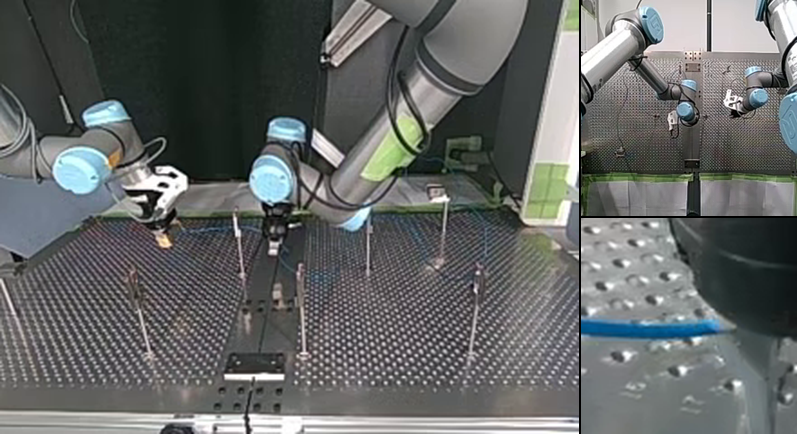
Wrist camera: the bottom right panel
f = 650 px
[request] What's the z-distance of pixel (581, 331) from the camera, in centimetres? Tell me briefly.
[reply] The camera is 24.9 cm from pixel (581, 331).
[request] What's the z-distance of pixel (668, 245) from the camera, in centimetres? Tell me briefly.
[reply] The camera is 31.5 cm from pixel (668, 245).
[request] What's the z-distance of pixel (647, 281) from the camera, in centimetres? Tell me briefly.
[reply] The camera is 28.7 cm from pixel (647, 281).
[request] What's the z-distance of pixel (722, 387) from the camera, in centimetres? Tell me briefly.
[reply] The camera is 23.5 cm from pixel (722, 387).
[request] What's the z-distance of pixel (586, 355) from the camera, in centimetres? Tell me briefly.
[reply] The camera is 24.0 cm from pixel (586, 355).
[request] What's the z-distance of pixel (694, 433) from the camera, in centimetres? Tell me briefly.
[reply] The camera is 21.5 cm from pixel (694, 433).
